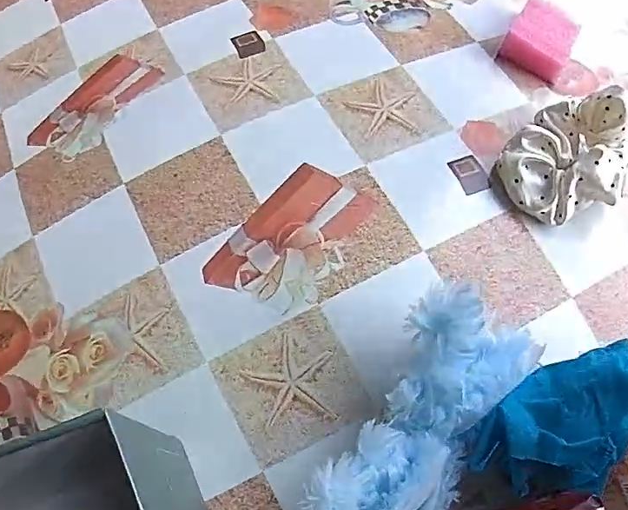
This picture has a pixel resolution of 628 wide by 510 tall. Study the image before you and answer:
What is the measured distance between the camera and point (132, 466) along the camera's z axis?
6.40 inches

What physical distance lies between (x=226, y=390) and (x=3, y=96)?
0.950ft

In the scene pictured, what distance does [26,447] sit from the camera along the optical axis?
16.3cm

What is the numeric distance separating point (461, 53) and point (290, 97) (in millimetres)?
128

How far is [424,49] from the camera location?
1.172ft

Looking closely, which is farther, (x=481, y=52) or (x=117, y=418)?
(x=481, y=52)

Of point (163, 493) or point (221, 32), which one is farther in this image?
point (221, 32)

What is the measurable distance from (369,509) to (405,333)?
10.2 cm

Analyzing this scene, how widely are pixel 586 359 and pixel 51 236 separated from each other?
30.0 cm

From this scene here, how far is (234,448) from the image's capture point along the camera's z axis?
251mm

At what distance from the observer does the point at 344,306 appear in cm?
28.1

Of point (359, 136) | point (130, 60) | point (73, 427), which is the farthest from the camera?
point (130, 60)

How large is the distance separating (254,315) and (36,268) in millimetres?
140

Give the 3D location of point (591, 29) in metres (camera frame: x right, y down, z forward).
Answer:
(0.225, -0.200, 0.377)

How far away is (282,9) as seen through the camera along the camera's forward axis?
373mm

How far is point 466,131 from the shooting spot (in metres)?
0.327

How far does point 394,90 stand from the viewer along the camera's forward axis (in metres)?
0.340

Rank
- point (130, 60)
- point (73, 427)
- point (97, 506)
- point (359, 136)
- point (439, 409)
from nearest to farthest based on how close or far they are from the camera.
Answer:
point (73, 427) < point (439, 409) < point (97, 506) < point (359, 136) < point (130, 60)

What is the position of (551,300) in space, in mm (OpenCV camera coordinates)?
(134, 21, 282)

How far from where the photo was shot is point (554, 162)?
0.967 feet

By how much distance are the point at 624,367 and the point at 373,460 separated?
0.114 m

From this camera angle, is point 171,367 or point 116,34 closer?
point 171,367

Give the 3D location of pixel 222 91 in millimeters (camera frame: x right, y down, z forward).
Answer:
(-59, -110, 340)
